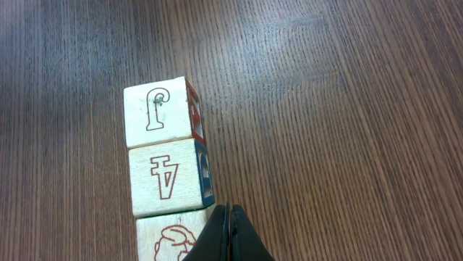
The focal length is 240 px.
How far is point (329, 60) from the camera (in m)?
0.13
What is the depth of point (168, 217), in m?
0.10
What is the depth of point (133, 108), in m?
0.11
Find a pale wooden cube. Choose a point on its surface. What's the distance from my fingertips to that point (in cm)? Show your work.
Where the fingertips would meet: at (228, 216), depth: about 9.5 cm
Pale wooden cube: at (161, 102), depth: about 10.7 cm
Forward = object depth - fingertip depth = 10.7 - 9.5 = 1.2 cm
Right of the fingertips: about -3.0 cm
Down from the fingertips: about -4.7 cm
Straight-line distance = sqrt(forward^2 + right^2 + down^2) = sqrt(1.2^2 + (-3.0)^2 + (-4.7)^2) = 5.7 cm
